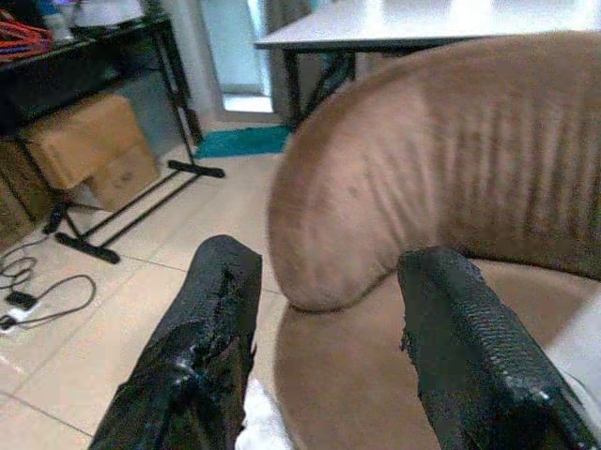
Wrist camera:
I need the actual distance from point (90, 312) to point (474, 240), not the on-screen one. About 114.6 centimetres
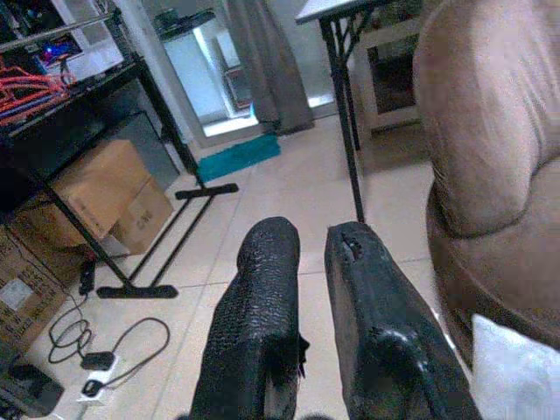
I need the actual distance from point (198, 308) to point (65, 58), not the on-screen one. About 110.0 centimetres
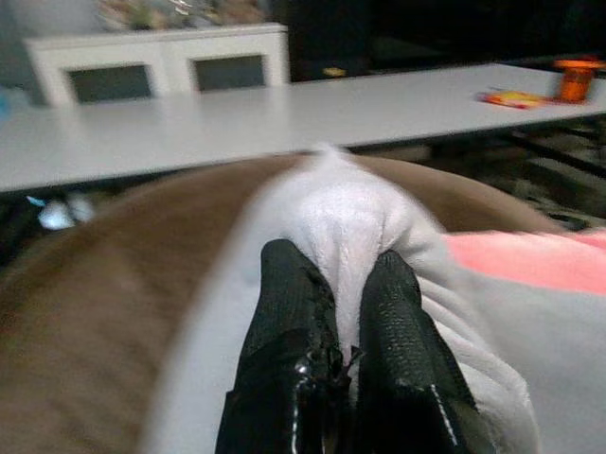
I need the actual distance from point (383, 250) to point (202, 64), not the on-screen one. About 118.3 centimetres
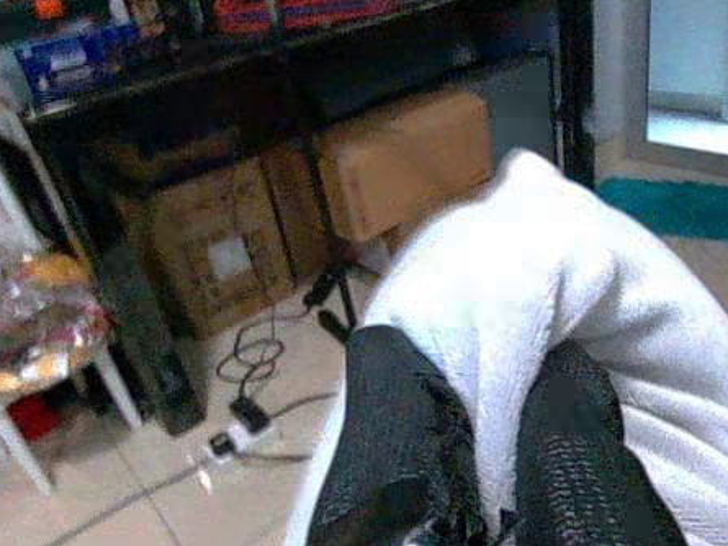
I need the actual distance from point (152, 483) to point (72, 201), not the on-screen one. About 52.1 centimetres
